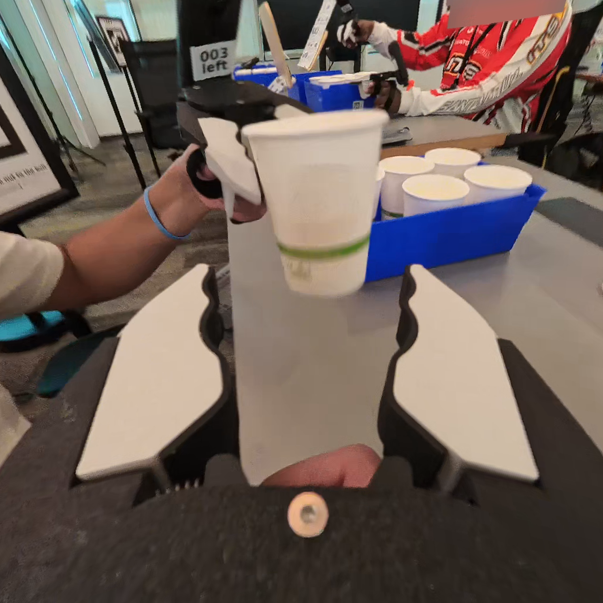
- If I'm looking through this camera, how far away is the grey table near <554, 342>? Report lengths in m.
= 0.364
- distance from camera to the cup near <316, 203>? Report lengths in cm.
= 19.0
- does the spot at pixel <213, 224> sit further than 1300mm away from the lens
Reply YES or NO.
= YES
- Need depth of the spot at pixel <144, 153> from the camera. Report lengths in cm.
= 385.7
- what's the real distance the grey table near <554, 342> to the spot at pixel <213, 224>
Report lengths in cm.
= 222.8
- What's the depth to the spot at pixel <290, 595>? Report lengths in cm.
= 4.3
